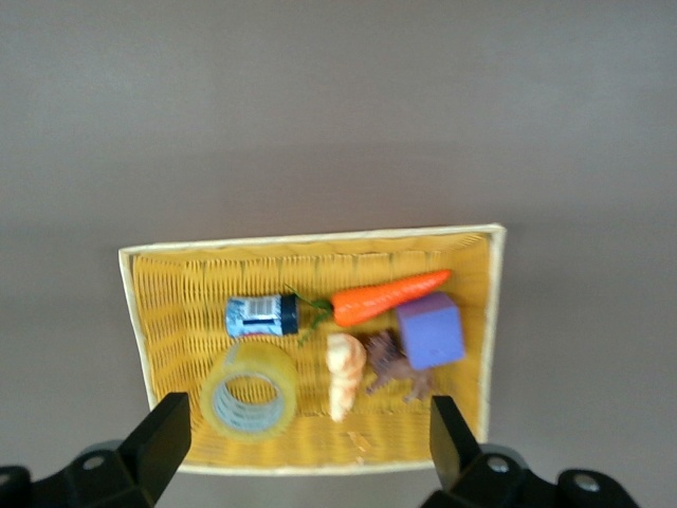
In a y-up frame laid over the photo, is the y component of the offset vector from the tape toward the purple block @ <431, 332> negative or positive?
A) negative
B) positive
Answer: B) positive
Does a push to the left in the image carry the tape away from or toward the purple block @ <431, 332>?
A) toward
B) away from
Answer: B) away from
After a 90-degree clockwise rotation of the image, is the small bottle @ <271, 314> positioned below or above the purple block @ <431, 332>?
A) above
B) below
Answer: A) above
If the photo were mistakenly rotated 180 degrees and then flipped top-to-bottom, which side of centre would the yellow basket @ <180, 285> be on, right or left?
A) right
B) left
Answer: A) right
